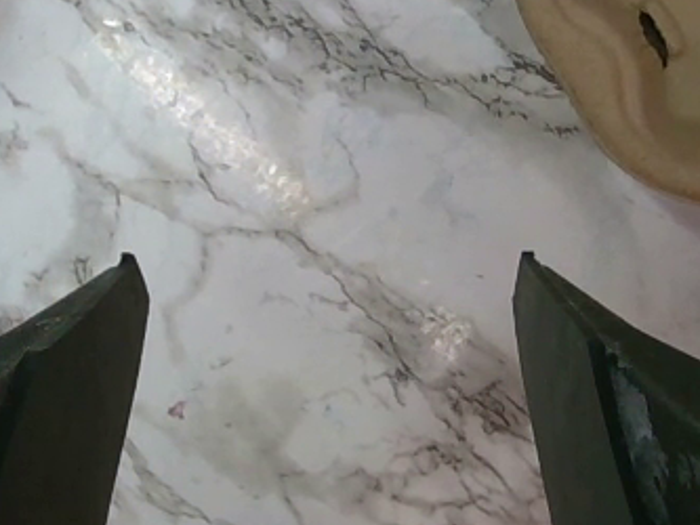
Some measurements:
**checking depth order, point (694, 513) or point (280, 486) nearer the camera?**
point (694, 513)

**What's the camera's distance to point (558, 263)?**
29.3 centimeters

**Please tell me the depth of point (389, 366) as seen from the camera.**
31.8 centimeters

